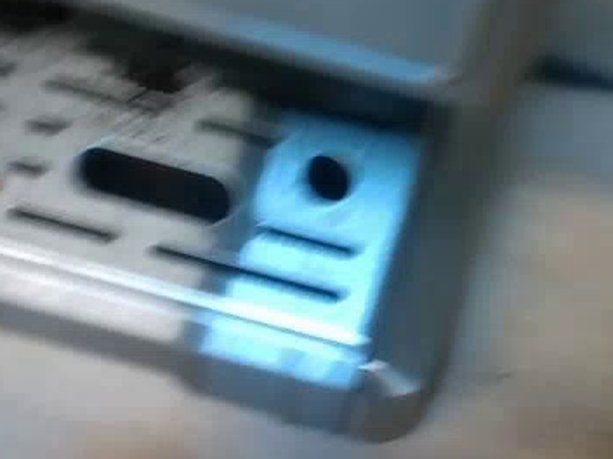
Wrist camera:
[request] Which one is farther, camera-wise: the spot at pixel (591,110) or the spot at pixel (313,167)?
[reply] spot at pixel (591,110)
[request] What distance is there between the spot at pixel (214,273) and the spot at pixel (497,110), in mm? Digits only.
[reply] 117
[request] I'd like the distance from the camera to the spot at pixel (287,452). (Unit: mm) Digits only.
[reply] 389
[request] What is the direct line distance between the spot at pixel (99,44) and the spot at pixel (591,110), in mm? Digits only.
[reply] 198
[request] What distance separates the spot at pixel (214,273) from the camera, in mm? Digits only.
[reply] 353
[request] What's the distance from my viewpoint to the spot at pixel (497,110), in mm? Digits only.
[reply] 377
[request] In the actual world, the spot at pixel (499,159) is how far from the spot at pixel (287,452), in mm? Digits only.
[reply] 144
